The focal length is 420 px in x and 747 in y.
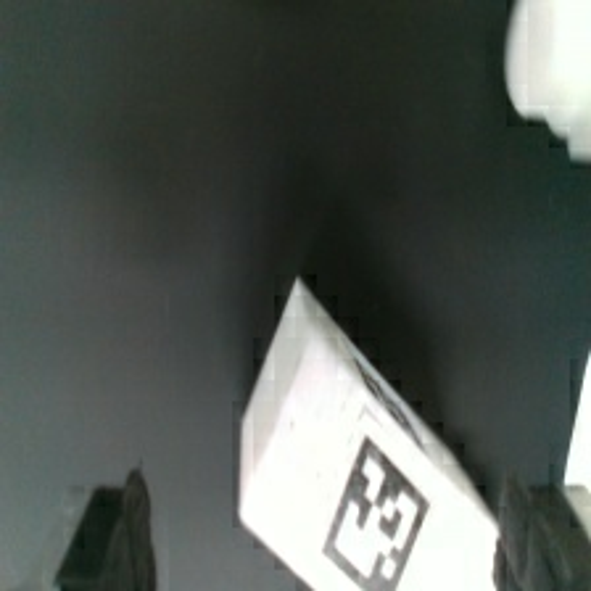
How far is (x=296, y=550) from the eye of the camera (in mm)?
98

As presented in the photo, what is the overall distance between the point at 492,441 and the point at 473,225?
0.040 m

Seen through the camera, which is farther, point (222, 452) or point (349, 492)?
point (222, 452)

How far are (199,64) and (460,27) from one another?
72 mm

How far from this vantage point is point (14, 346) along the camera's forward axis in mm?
114

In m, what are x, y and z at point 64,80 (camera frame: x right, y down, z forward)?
(-0.061, -0.030, 0.108)

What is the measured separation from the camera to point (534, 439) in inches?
5.33

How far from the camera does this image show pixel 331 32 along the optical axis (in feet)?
0.372

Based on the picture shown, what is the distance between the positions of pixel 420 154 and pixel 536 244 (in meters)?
0.041

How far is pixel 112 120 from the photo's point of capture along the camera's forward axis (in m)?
0.110

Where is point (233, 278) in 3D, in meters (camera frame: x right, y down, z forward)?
(-0.019, -0.002, 0.118)

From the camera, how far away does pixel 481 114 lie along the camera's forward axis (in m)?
0.121

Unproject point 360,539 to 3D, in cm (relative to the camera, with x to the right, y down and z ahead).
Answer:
(1.4, 3.3, 9.9)

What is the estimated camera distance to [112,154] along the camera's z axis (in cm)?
11.1

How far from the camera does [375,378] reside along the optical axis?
115mm

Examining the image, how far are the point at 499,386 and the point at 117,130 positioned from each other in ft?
0.395

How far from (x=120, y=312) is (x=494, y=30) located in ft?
0.375

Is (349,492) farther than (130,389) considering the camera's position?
No

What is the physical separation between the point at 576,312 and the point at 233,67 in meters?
0.113

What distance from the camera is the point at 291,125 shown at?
11.5 cm
